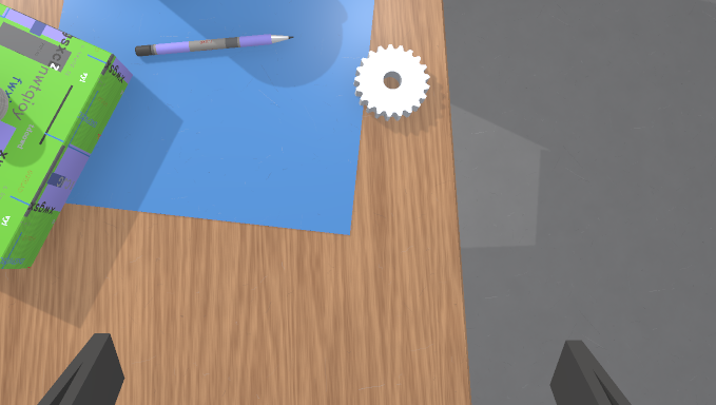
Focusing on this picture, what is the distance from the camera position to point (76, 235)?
40.4 cm

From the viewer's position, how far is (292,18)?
43.8cm

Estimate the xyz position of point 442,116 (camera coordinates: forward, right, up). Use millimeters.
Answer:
(439, 69, 71)

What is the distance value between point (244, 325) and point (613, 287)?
1049mm

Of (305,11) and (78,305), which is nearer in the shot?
(78,305)

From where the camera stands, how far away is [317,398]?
1.326 ft

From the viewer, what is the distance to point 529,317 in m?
1.193

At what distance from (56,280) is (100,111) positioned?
136 mm

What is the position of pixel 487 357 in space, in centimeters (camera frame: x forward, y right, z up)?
(117.5, 28.2, -33.8)

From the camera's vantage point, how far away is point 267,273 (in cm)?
41.2

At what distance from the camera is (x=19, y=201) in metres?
0.359

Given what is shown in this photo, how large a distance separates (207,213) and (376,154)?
14.5 cm

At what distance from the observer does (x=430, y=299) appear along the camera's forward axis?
0.420 m

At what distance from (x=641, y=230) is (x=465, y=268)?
417 millimetres

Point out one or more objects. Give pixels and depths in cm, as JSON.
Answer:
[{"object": "gear", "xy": [394, 69], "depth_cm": 42.6}, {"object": "box", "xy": [8, 159], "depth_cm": 36.2}, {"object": "pen", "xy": [209, 44], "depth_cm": 42.1}]

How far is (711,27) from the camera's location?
1.314 metres
